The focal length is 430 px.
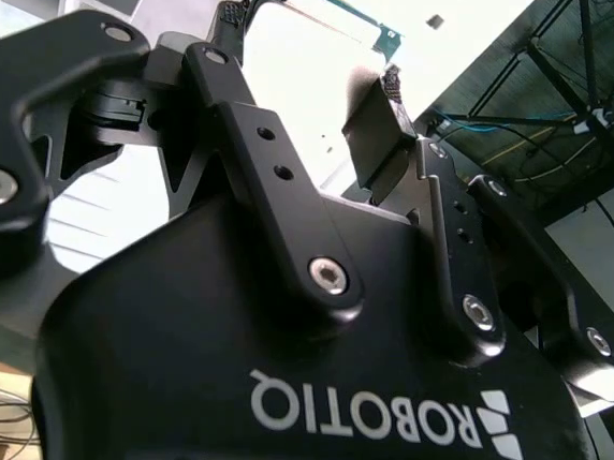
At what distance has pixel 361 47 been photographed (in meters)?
0.147

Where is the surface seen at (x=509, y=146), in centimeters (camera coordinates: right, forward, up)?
(65.2, 137.3, 27.0)

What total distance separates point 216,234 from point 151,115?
49mm

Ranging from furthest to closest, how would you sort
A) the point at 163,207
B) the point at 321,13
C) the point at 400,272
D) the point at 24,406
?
the point at 24,406, the point at 163,207, the point at 321,13, the point at 400,272

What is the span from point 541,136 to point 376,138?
4.665 ft

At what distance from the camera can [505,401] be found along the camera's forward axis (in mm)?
79

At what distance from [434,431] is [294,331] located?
0.091ft

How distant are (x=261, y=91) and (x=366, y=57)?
0.127 feet

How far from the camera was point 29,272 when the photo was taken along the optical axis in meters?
0.068

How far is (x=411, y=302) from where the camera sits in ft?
0.283

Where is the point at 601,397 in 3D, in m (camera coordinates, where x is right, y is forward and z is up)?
(0.067, 0.096, -0.038)

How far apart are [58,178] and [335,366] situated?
78mm

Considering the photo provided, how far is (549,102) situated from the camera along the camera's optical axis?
1243 mm

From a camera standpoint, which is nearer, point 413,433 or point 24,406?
point 413,433

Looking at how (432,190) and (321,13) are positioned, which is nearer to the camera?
(432,190)

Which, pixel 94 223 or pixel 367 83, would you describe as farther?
pixel 94 223

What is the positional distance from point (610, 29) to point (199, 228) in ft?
4.642

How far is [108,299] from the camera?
0.062 meters

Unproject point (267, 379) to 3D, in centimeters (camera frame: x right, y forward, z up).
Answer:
(-0.6, 6.4, -2.2)

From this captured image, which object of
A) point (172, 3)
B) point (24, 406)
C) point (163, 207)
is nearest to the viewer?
point (172, 3)

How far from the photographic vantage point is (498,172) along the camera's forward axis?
1.455 m

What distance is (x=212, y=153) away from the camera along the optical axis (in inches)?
3.70

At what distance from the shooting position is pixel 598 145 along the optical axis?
1394 mm
